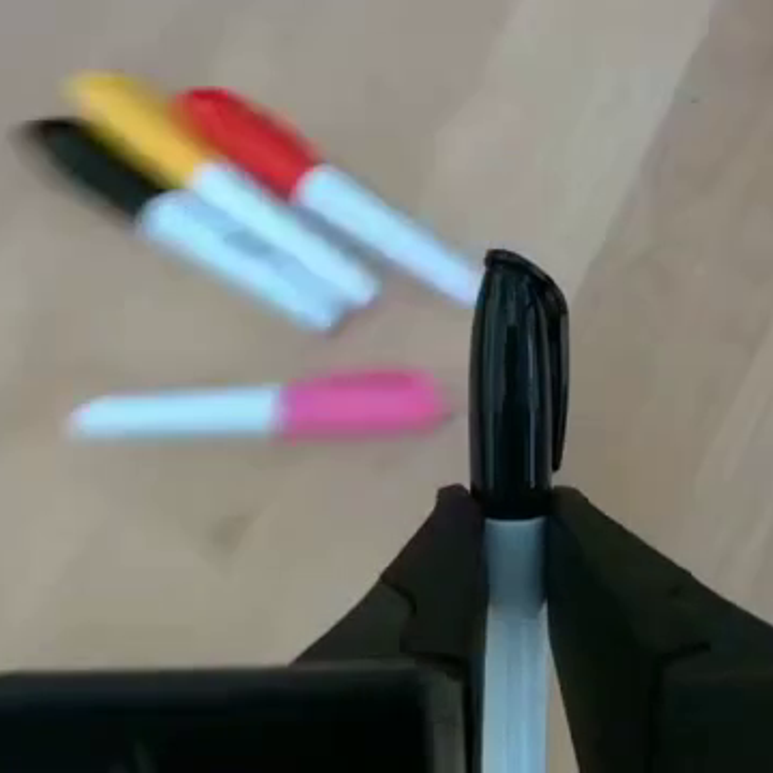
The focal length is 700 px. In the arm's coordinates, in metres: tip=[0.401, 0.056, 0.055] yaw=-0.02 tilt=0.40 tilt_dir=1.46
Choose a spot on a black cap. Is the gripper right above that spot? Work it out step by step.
Black cap: at (514, 353)
Spot straight below the gripper: (474, 487)
Gap right in the image ≈ 0.000 m
Gap up in the image ≈ 0.025 m
Image right, in the arm's axes = (cos(yaw), sin(yaw)) = (cos(-0.02), sin(-0.02)) = (1.000, -0.020)
Image up, in the arm's axes = (-sin(yaw), cos(yaw)) = (0.020, 1.000)
Move = gap right · image right + gap up · image up = 0.000 · (1.000, -0.020) + 0.025 · (0.020, 1.000) = (0.001, 0.025) m
Target = tip + move = (0.401, 0.056) + (0.001, 0.025) = (0.402, 0.081) m
Distance to move = √(0.001² + 0.025²) = 0.025 m
Lined up (within 0.02 m)? 0.025 ≥ 0.02, so no
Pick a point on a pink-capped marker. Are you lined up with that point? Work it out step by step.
Pink-capped marker: at (273, 404)
Spot straight below the gripper: (474, 487)
Gap right in the image ≈ -0.047 m
Gap up in the image ≈ 0.020 m
Image right, in the arm's axes = (cos(yaw), sin(yaw)) = (cos(-0.02), sin(-0.02)) = (1.000, -0.020)
Image up, in the arm's axes = (-sin(yaw), cos(yaw)) = (0.020, 1.000)
Move = gap right · image right + gap up · image up = -0.047 · (1.000, -0.020) + 0.020 · (0.020, 1.000) = (-0.047, 0.021) m
Target = tip + move = (0.401, 0.056) + (-0.047, 0.021) = (0.354, 0.077) m
Distance to move = √((-0.047)² + 0.021²) = 0.051 m
Lined up (within 0.02 m)? 0.051 ≥ 0.02, so no
